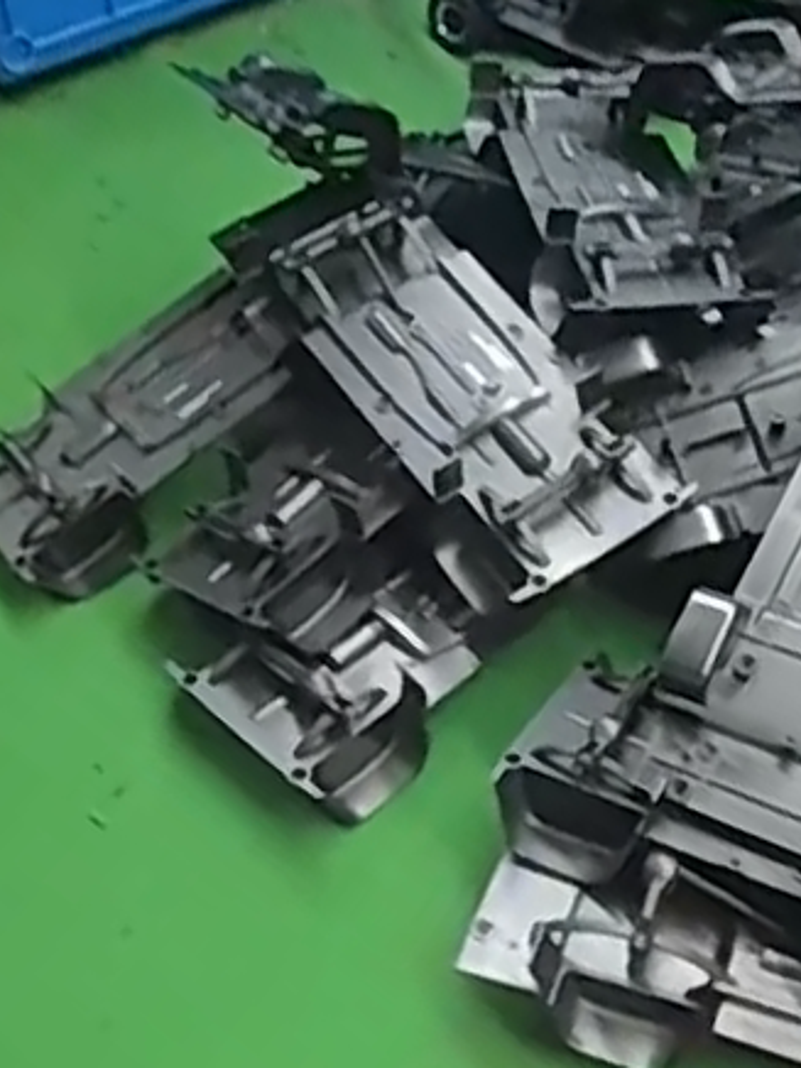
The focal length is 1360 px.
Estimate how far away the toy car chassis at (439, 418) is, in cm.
46.3
